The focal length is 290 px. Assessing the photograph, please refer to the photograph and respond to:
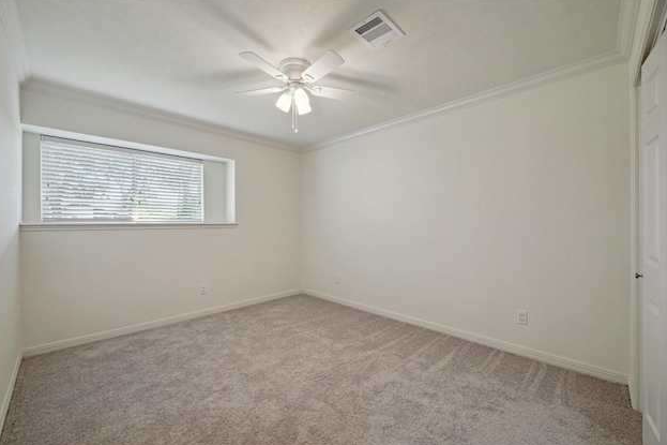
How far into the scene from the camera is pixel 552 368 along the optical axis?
7.79ft

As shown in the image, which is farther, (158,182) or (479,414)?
(158,182)

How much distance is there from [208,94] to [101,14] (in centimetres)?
109

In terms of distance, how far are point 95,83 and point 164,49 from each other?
1.02m

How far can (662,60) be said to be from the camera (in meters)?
1.38

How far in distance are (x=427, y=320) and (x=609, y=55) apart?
277cm

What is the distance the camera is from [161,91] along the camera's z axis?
9.02 ft

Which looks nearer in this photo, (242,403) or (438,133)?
(242,403)

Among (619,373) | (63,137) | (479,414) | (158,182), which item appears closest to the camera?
(479,414)

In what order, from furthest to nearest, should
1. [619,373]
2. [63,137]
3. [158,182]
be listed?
[158,182] > [63,137] > [619,373]

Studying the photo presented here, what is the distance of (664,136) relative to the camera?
4.40 ft

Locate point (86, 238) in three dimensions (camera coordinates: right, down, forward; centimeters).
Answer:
(-249, 16, 291)

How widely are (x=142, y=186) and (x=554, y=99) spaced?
14.2 feet

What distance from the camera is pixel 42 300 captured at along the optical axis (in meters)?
2.66

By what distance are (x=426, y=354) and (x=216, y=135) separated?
3.61 meters

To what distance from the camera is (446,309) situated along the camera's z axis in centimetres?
313

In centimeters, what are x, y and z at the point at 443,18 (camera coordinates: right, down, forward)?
(68, -125, 178)

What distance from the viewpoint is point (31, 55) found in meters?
2.14

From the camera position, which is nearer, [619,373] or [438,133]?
[619,373]

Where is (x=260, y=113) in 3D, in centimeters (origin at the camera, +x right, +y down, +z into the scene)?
(-83, -124, 330)

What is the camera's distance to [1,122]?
1.82 metres

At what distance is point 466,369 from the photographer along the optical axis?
237cm

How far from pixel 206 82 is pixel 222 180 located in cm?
183
